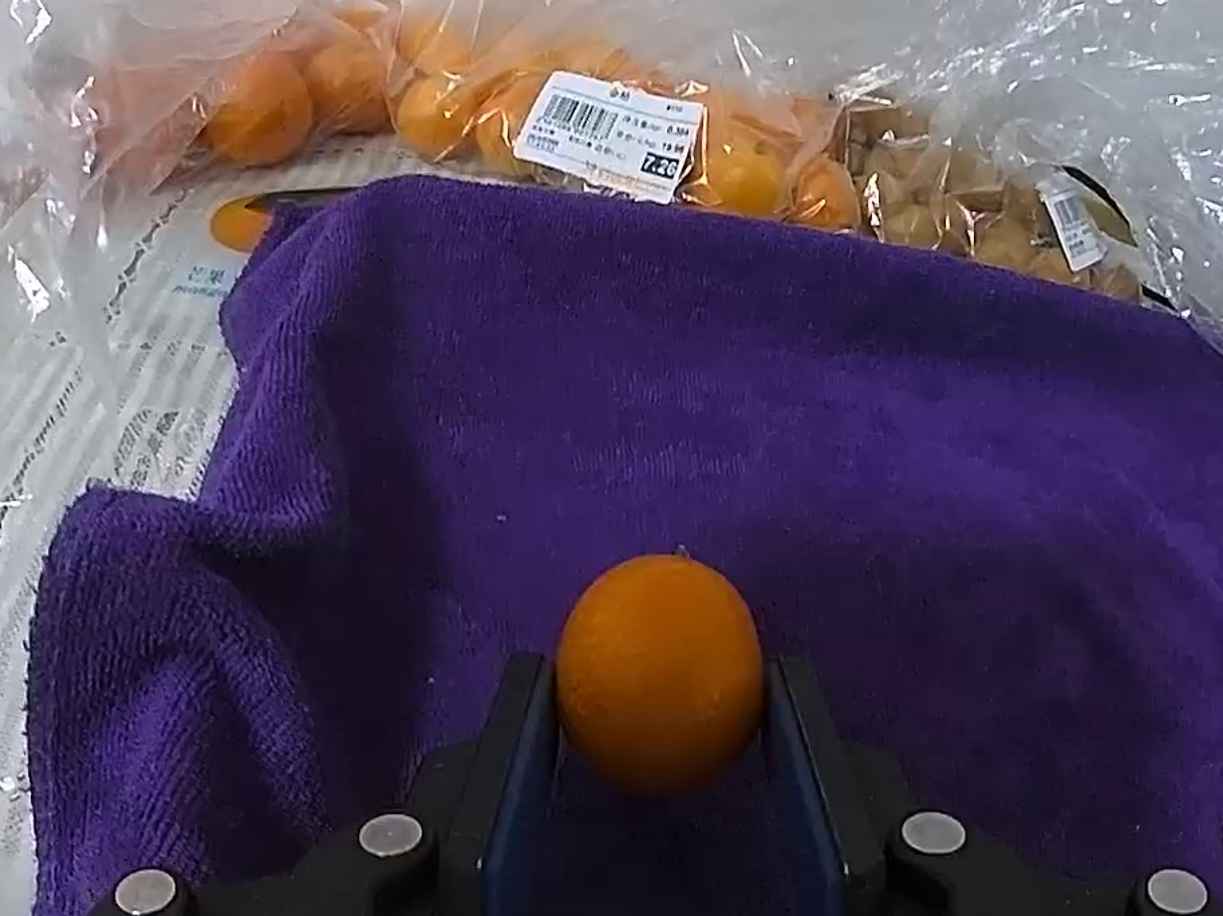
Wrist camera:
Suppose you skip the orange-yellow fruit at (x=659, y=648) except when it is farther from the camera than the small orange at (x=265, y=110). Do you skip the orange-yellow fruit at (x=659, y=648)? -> yes
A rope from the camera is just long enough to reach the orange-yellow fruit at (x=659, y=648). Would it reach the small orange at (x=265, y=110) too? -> no
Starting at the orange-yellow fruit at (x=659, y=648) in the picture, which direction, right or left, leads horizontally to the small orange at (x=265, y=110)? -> left
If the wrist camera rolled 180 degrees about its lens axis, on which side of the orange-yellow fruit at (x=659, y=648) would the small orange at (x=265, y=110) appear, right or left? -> right
